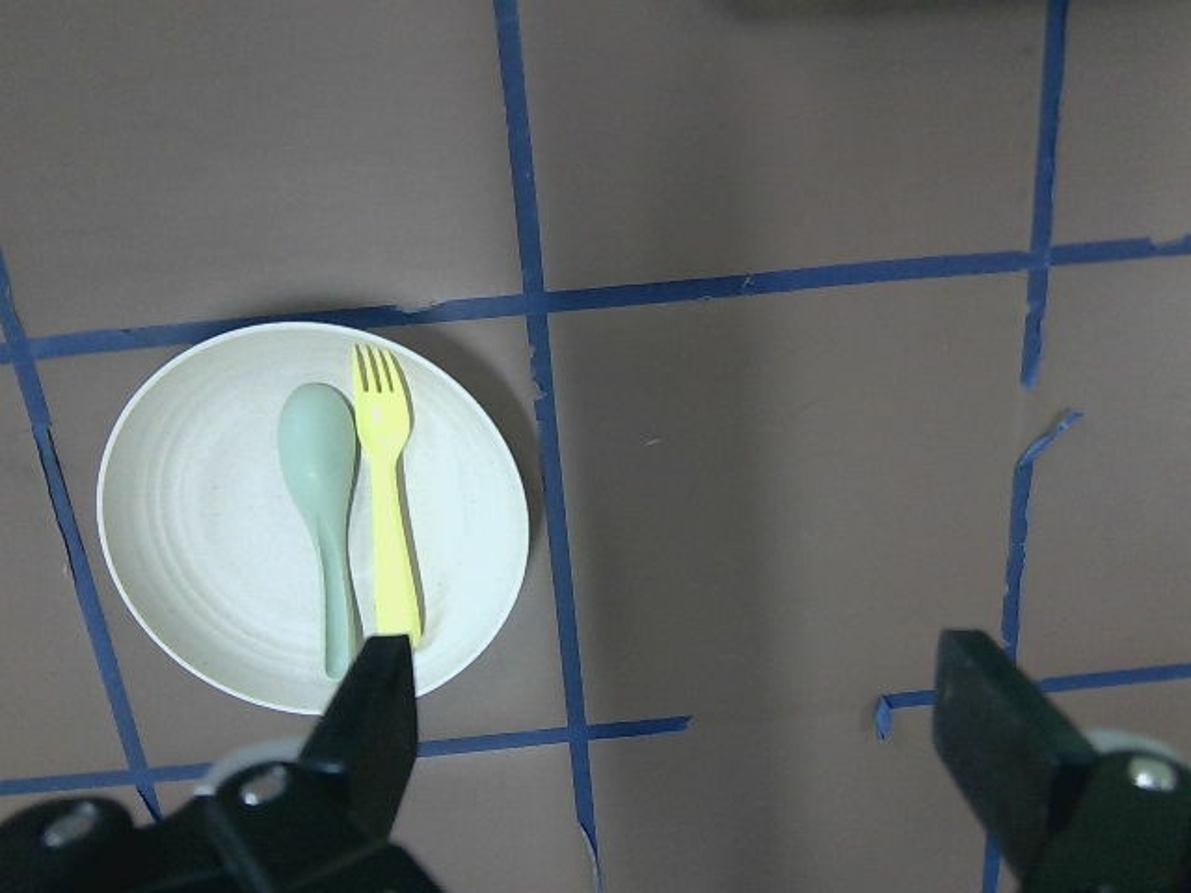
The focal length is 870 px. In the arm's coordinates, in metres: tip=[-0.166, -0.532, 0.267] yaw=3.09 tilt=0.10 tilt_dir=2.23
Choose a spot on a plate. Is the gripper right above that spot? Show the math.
Plate: pixel (196, 529)
Where the gripper would land: (609, 366)
Offset right in the picture ≈ -0.207 m
Offset up in the picture ≈ -0.077 m
Picture right, in the arm's axes = (cos(yaw), sin(yaw)) = (cos(3.09), sin(3.09)) = (-0.999, 0.052)
Picture up, in the arm's axes = (-sin(yaw), cos(yaw)) = (-0.052, -0.999)
Move = offset right × picture right + offset up × picture up = -0.207 × (-0.999, 0.052) + (-0.077) × (-0.052, -0.999) = (0.211, 0.066) m
Target = tip + move = (-0.166, -0.532) + (0.211, 0.066) = (0.045, -0.466) m
Length of the move = √(0.211² + 0.066²) = 0.221 m
Lined up (within 0.02 m)? 0.221 ≥ 0.02, so no
